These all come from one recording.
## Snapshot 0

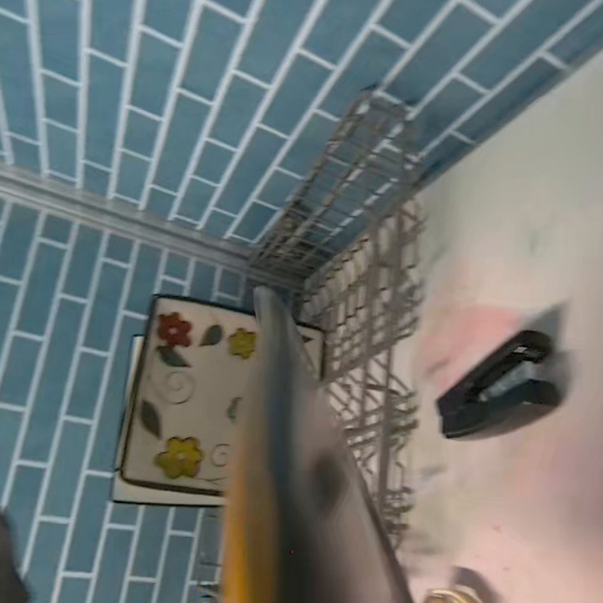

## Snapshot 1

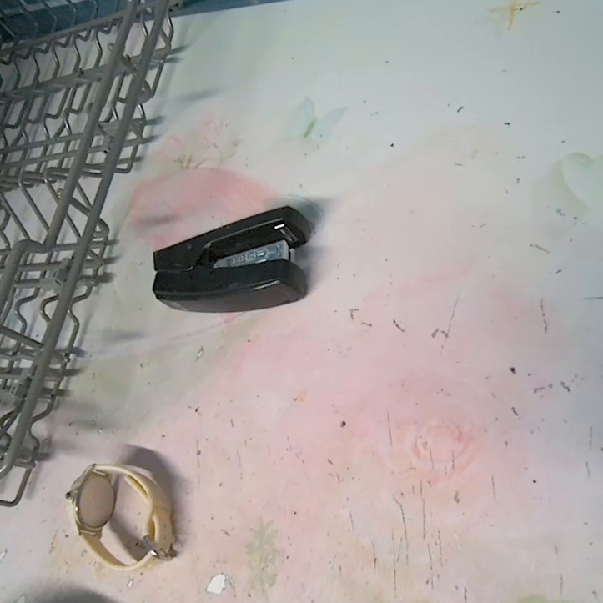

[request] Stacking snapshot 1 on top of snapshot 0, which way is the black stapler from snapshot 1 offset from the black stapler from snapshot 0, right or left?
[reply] left
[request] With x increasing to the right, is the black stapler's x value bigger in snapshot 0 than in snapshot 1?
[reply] yes
